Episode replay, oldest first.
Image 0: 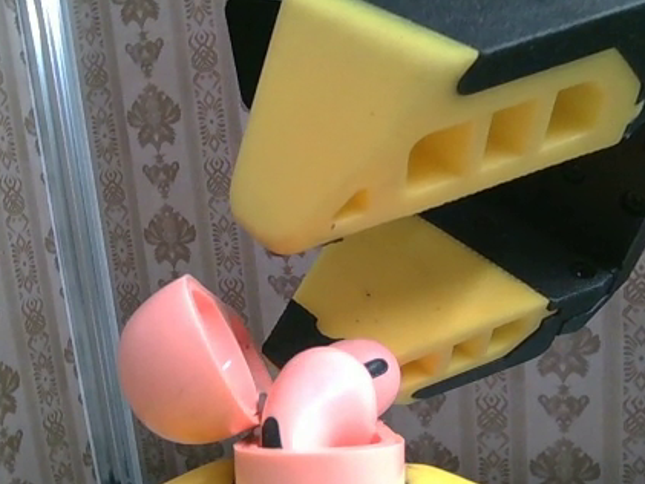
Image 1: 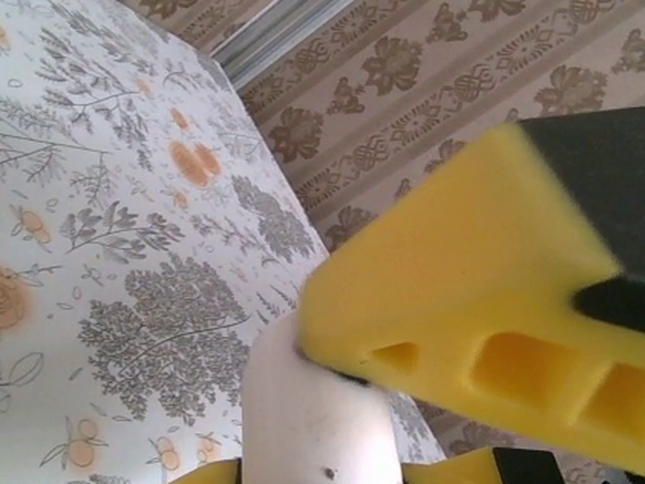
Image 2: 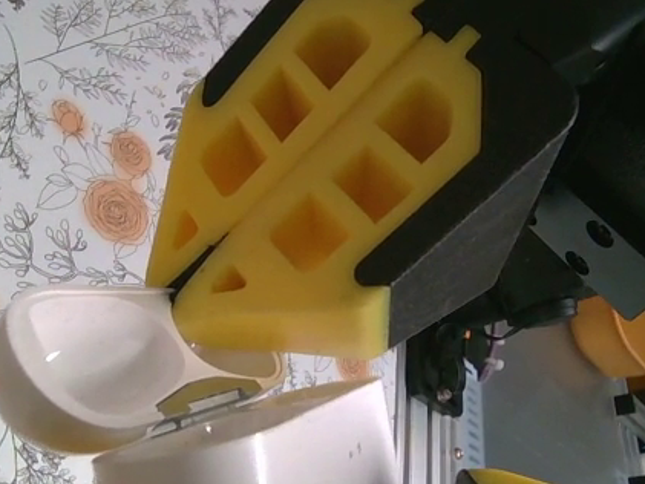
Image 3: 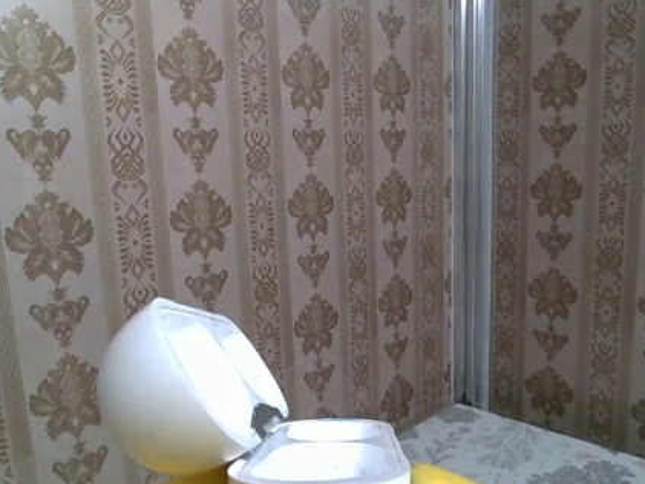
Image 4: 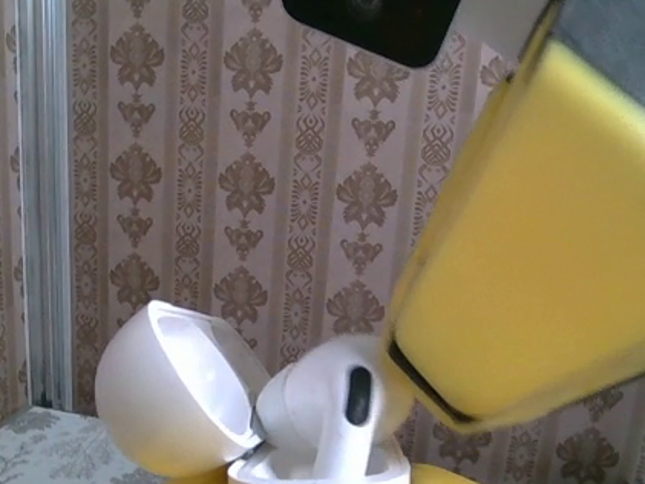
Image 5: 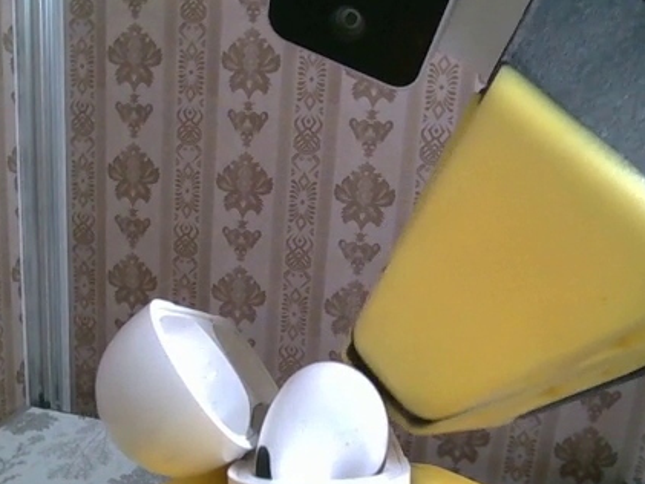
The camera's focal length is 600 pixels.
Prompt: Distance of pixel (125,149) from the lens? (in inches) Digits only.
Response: 28.4

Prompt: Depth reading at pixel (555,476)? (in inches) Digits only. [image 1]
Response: 5.6

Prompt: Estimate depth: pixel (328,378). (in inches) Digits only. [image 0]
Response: 2.9

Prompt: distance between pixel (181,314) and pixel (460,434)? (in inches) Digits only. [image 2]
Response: 18.4

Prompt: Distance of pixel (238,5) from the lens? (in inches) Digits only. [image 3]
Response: 22.8

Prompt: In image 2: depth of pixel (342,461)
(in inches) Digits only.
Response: 3.0

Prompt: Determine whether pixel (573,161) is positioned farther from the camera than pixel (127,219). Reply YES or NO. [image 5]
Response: NO.

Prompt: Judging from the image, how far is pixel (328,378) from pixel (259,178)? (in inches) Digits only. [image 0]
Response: 1.3

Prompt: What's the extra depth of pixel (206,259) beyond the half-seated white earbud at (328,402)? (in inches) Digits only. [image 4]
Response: 25.8

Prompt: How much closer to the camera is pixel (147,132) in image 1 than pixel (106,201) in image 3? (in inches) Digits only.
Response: 3.3

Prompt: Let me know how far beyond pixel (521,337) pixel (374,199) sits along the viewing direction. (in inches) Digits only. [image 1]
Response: 24.5

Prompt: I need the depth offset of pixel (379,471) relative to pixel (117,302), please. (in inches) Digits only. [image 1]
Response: -8.3

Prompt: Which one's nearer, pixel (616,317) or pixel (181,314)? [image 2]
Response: pixel (181,314)

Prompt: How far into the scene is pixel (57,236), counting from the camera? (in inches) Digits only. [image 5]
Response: 29.3

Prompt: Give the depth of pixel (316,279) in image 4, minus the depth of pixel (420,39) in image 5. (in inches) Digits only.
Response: 22.1

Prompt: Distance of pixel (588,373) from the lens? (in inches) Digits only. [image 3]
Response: 30.2

